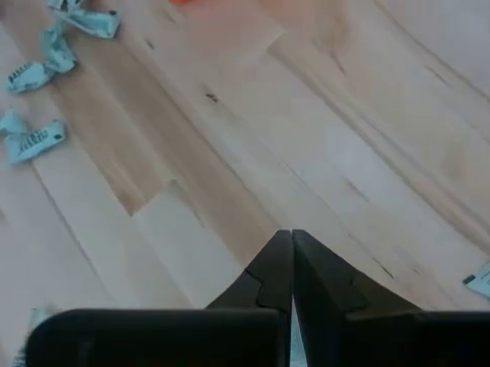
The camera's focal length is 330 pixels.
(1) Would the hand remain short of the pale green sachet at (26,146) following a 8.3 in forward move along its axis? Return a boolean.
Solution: false
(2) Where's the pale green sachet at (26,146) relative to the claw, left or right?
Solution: left
